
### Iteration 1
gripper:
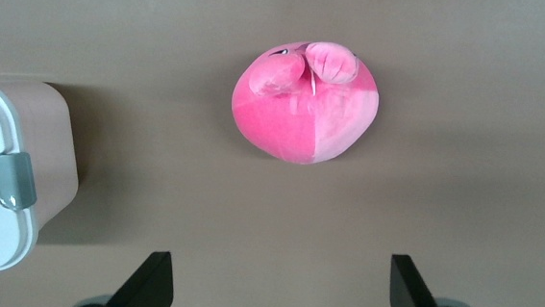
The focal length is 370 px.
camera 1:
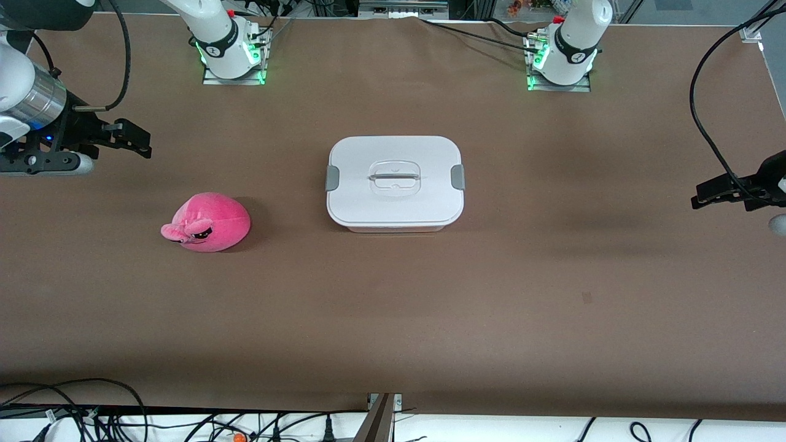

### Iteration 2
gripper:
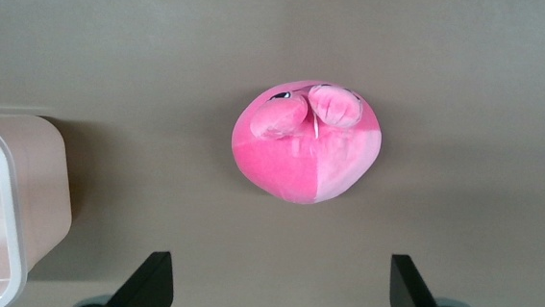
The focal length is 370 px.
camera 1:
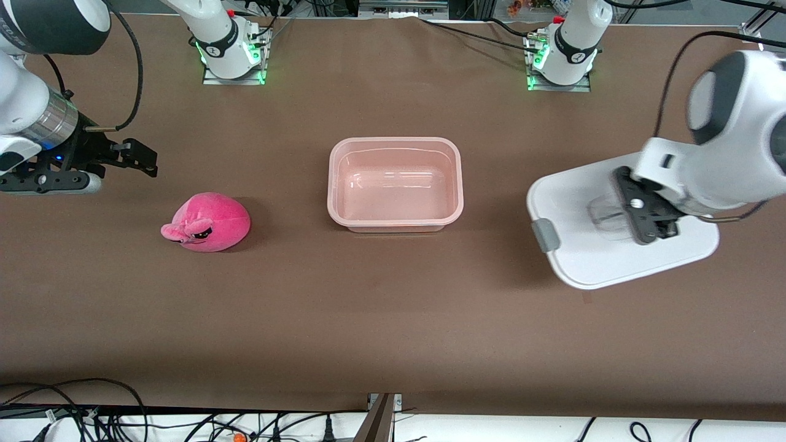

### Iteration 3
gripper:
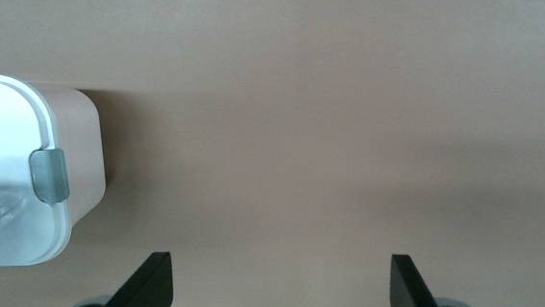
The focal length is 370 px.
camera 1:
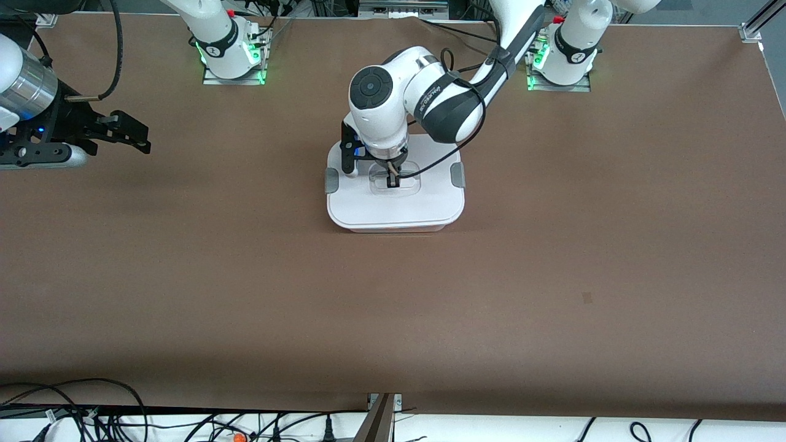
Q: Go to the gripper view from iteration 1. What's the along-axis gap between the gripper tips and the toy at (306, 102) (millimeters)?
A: In the gripper's forward direction, the gap from the tips to the toy at (306, 102) measures 241 mm.
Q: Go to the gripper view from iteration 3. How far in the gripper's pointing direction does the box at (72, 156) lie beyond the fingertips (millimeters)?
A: The forward distance from the fingertips along the tool axis to the box at (72, 156) is 324 mm.
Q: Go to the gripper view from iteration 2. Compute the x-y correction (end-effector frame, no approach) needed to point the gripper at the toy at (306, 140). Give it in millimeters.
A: Along its own axes, the gripper should go toward the toy at (306, 140) by 9 mm right and 21 mm up.
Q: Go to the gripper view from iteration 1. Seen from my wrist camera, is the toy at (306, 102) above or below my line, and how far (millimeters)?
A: Relative to where the jaws point in the wrist view, the toy at (306, 102) is 60 mm up.
